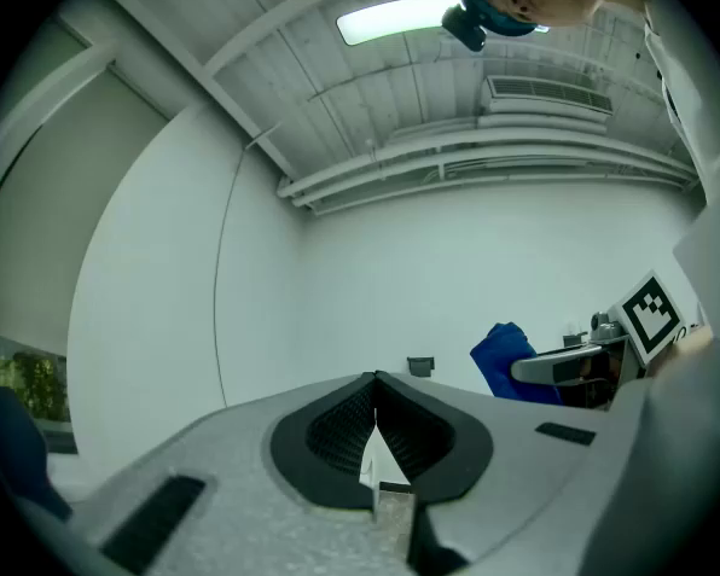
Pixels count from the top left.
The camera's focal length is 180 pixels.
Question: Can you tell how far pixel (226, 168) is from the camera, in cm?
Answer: 103.1 centimeters

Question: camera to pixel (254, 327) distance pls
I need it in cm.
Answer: 124.2 centimeters

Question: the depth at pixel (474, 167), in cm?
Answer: 126.6 centimeters

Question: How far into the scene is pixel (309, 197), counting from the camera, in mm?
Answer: 1577 millimeters

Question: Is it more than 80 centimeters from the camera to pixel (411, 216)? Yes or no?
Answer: yes

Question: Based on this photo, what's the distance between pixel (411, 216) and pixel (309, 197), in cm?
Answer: 95.2 centimeters

